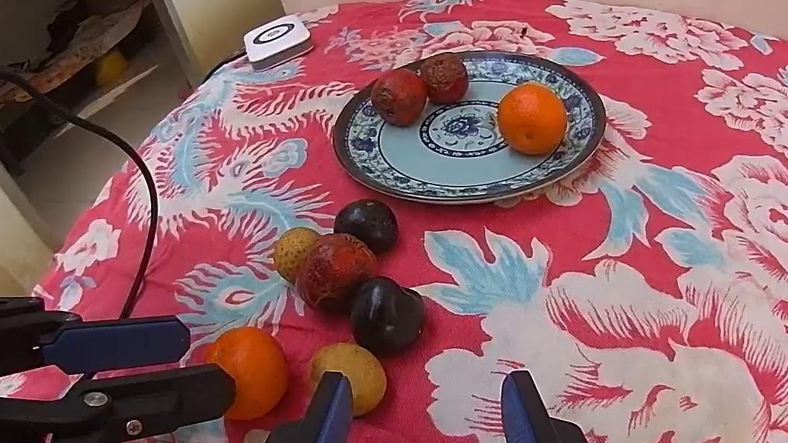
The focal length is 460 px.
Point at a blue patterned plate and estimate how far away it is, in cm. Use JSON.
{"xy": [455, 155], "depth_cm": 23.2}
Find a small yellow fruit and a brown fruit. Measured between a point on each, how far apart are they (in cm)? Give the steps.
Small yellow fruit: pixel (355, 362), depth ≈ 14.6 cm
Brown fruit: pixel (339, 261), depth ≈ 16.3 cm
Difference across the image ≈ 3.4 cm
Depth difference = 16.3 - 14.6 = 1.7 cm
Total distance = √(difference across the image² + depth difference²) = √(3.4² + 1.7²) = 3.8 cm
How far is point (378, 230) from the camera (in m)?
0.189
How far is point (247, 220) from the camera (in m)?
0.232
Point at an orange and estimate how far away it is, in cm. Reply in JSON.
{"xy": [249, 355], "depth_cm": 14.9}
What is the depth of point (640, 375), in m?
0.146
